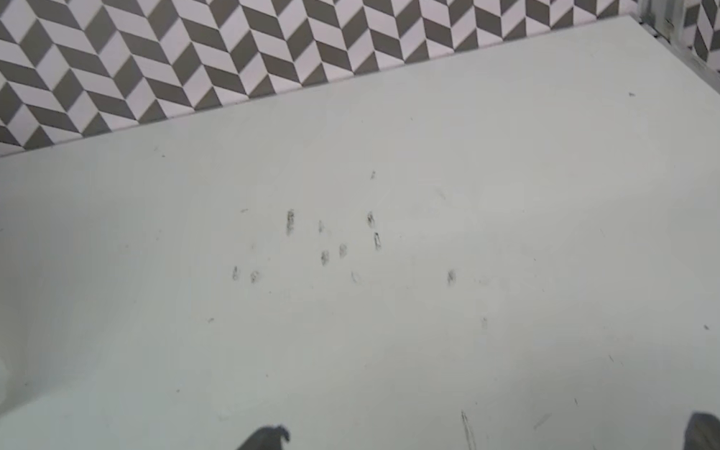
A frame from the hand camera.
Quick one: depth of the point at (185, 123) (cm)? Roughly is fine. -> 42 centimetres
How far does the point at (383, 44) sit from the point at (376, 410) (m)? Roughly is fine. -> 0.32 metres
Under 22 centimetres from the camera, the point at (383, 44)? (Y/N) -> N
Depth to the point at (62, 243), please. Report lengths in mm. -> 353 millimetres
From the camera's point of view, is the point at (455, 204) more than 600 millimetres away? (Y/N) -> N
